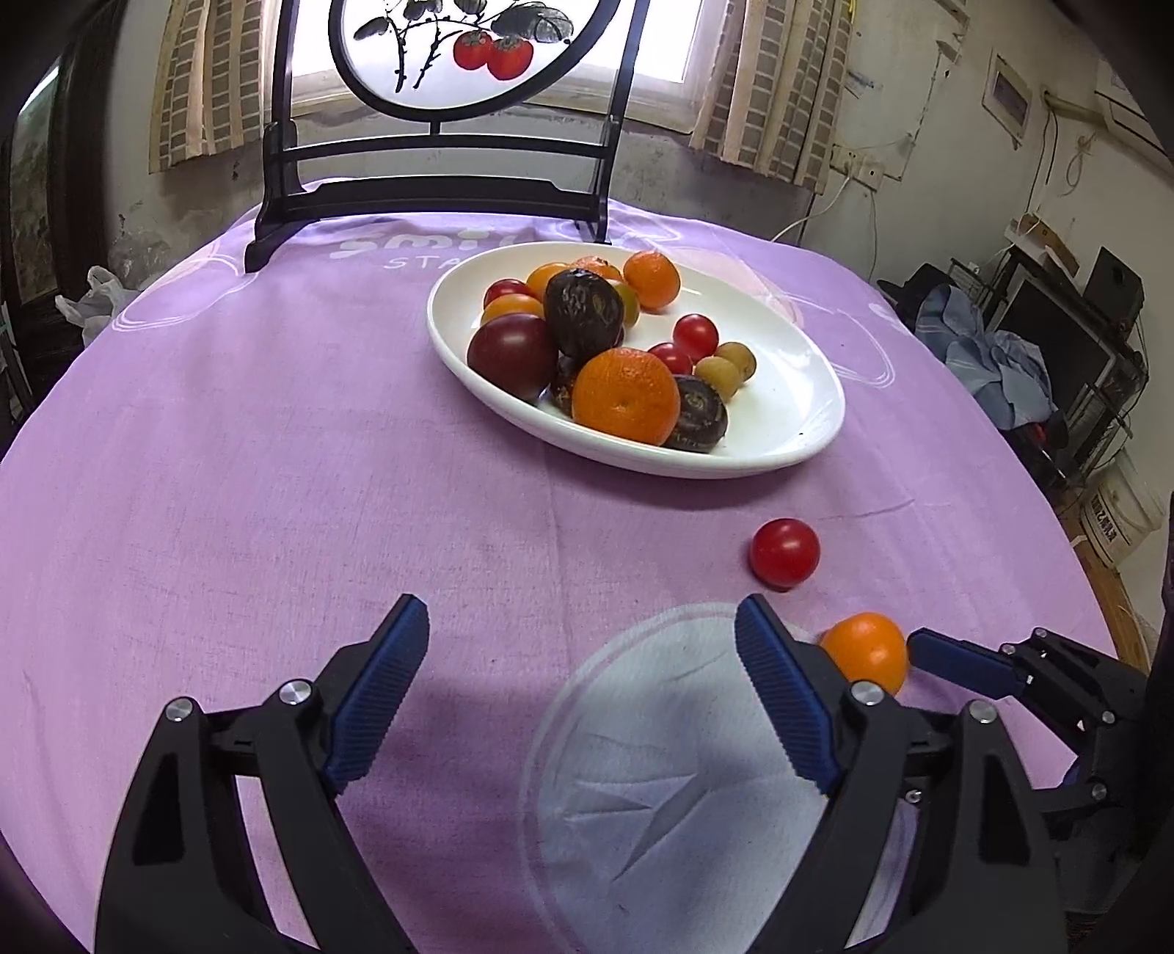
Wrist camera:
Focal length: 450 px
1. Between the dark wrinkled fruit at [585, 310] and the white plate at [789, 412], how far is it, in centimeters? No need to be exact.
15 centimeters
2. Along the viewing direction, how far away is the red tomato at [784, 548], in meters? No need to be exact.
0.17 meters
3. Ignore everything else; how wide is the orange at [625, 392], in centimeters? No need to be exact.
4 centimeters
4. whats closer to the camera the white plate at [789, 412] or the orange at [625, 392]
The orange
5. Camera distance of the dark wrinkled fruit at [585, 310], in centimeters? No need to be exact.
18 centimeters
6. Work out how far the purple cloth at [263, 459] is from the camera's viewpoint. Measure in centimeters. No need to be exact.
17 centimeters
